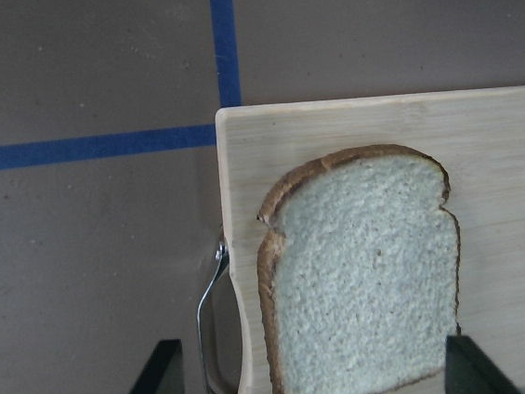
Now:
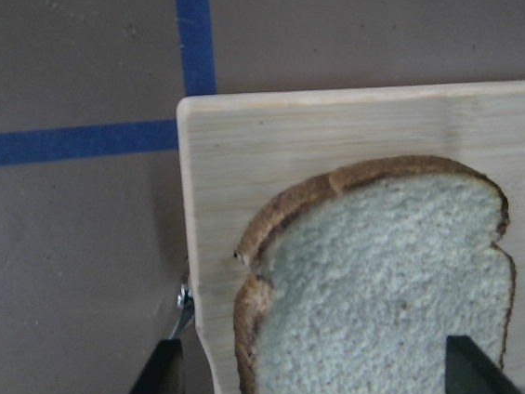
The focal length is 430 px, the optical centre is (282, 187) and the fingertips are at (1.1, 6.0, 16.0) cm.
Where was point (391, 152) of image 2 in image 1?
[365, 143]
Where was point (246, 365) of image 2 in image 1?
[268, 297]
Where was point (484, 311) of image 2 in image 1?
[439, 259]
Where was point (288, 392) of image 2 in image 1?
[298, 319]
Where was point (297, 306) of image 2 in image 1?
[302, 252]
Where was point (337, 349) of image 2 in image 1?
[333, 287]
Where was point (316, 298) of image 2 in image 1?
[315, 247]
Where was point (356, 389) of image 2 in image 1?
[348, 320]
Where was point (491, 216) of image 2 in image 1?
[437, 186]
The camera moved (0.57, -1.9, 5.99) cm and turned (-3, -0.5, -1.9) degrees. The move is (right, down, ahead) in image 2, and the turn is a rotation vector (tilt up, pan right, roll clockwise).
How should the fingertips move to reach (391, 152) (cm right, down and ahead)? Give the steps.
In image 1: (365, 143)
Lens distortion: small
Corrected for the turn = (365, 143) rotated by (3, 0.5, 1.9) degrees = (371, 123)
Parallax in y = 123 - 152 = -29 px
Pixels from centre = 123 - 187 = -64 px
Depth = (focal length × move down - pixels from centre × move ahead) / parallax = (430 × (-1.9) - (-64) × 5.99) / (-29) = (-817 - (-383.36)) / (-29) = -433.64 / (-29) = 15.0 cm
Right of the camera = (x - centre x) × depth / focal length = (391 - 282) × 15.0 / 430 = 3.8 cm
Down from the camera = (y - centre y) × depth / focal length = (152 - 187) × 15.0 / 430 = -1.2 cm
Offset = (right, down, depth) - fingertips = (3.8, -1.2, 15.0) - (1.1, 6.0, 16.0) = (2.7, -7.2, -1.0) cm
Between the fingers? no
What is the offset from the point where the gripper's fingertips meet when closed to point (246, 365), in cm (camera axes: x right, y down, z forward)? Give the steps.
In image 1: (268, 297)
Lens distortion: small
Corrected for the turn = (268, 297) rotated by (3, 0.5, 1.9) degrees = (269, 273)
Parallax in y = 273 - 365 = -92 px
Pixels from centre = 273 - 187 = 86 px
Depth = (focal length × move down - pixels from centre × move ahead) / parallax = (430 × (-1.9) - 86 × 5.99) / (-92) = (-817 - 515.14) / (-92) = -1332.14 / (-92) = 14.5 cm
Right of the camera = (x - centre x) × depth / focal length = (246 - 282) × 14.5 / 430 = -1.2 cm
Down from the camera = (y - centre y) × depth / focal length = (365 - 187) × 14.5 / 430 = 6.0 cm
Offset = (right, down, depth) - fingertips = (-1.2, 6.0, 14.5) - (1.1, 6.0, 16.0) = (-2.3, 0.0, -1.5) cm
Between the fingers? maybe
